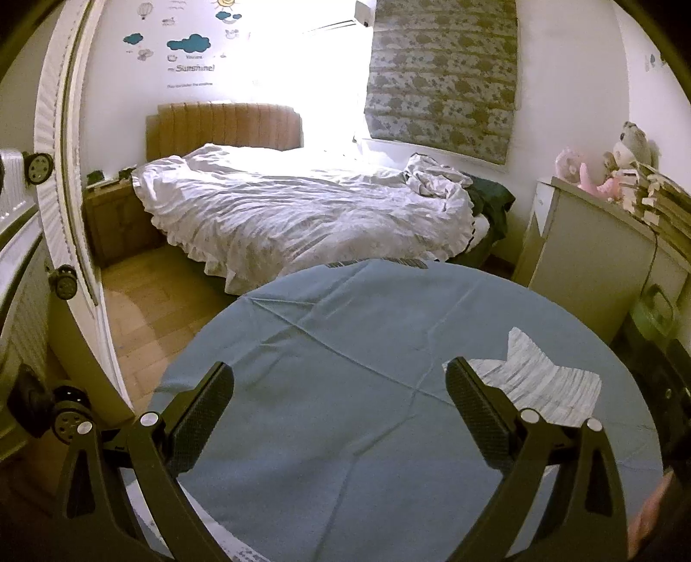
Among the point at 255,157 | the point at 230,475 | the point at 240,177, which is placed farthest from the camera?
the point at 255,157

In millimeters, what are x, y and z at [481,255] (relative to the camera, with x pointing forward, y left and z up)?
(1162, -689, 160)

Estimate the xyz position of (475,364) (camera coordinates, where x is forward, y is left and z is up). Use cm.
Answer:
(21.6, -12.5, -7.0)

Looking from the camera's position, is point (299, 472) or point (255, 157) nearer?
point (299, 472)

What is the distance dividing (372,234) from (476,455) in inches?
18.69

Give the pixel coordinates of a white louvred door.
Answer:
[56, 173]

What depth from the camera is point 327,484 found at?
12.7 cm

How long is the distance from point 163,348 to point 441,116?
219.2 centimetres

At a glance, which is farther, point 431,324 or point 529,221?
point 529,221

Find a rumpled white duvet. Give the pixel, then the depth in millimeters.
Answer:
[302,212], 732 millimeters

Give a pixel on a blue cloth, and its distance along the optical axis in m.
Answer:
(346, 329), 0.243 m

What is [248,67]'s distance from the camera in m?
1.712

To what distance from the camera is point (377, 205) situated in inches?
42.04

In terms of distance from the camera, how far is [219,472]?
0.120 meters

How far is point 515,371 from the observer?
21.0 cm

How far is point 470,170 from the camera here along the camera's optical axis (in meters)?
1.542

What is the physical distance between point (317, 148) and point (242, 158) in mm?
1037

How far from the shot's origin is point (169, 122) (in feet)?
4.773

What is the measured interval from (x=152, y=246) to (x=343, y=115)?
1988mm

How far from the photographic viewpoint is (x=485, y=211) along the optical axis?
1.248 meters
